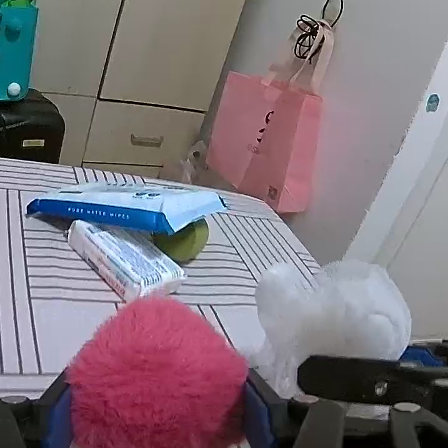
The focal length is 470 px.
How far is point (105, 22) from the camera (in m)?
1.03
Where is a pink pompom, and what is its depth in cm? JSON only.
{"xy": [158, 381], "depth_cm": 13.4}
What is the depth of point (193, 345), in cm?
14.3
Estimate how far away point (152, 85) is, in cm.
120.4
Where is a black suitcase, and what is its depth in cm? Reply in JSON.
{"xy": [26, 127], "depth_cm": 89.8}
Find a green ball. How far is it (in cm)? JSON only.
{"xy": [182, 246], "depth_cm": 34.5}
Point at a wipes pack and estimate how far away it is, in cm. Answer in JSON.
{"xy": [158, 209], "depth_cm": 29.8}
